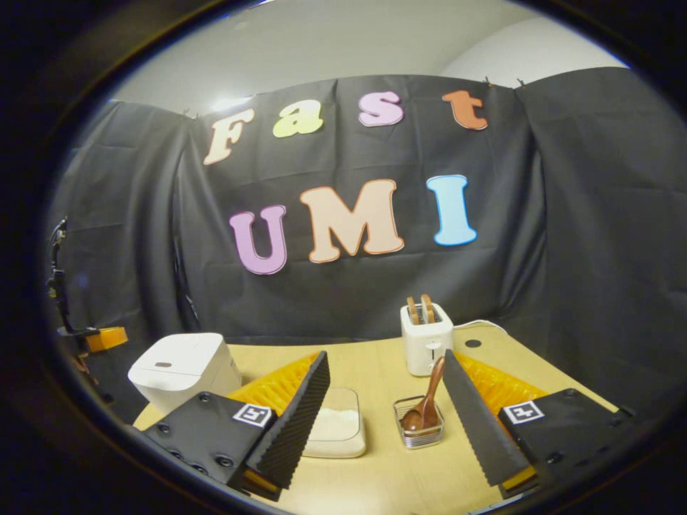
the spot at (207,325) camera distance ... 35.7 in
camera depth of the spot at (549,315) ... 25.5 in
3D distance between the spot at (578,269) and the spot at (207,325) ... 63.4 in
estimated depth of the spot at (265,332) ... 36.7 in
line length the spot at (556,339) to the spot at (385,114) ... 53.3 in
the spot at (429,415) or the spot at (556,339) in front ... The spot at (429,415)
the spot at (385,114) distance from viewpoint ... 32.3 in
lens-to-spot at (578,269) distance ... 20.2 in
